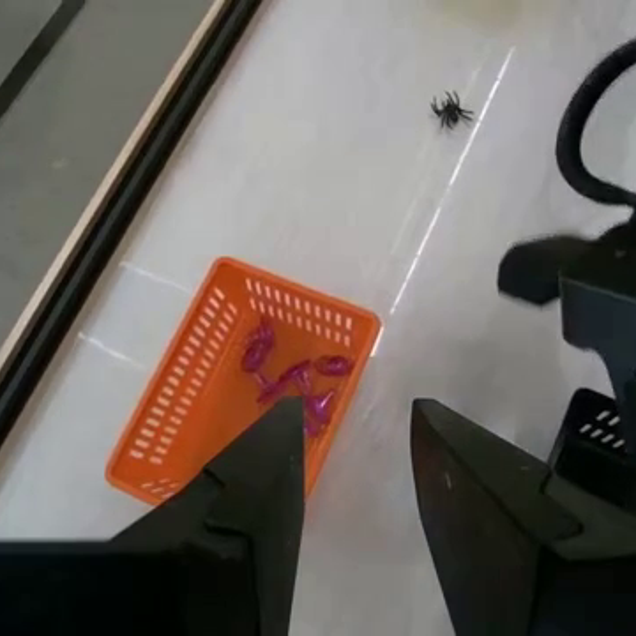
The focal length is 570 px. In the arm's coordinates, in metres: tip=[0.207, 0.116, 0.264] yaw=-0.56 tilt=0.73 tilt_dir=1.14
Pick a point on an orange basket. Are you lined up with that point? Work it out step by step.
Orange basket: pixel (241, 378)
Going straight down, the gripper lands at: (377, 510)
Gap right in the image ≈ -0.088 m
Gap up in the image ≈ 0.086 m
Image right, in the arm's axes = (cos(yaw), sin(yaw)) = (cos(-0.56), sin(-0.56)) = (0.847, -0.531)
Image up, in the arm's axes = (-sin(yaw), cos(yaw)) = (0.531, 0.847)
Move = gap right × image right + gap up × image up = -0.088 × (0.847, -0.531) + 0.086 × (0.531, 0.847) = (-0.029, 0.120) m
New position = tip + move = (0.207, 0.116) + (-0.029, 0.120) = (0.178, 0.236) m
Length of the move = √((-0.029)² + 0.120²) = 0.123 m
Lined up (within 0.02 m)? 0.123 ≥ 0.02, so no
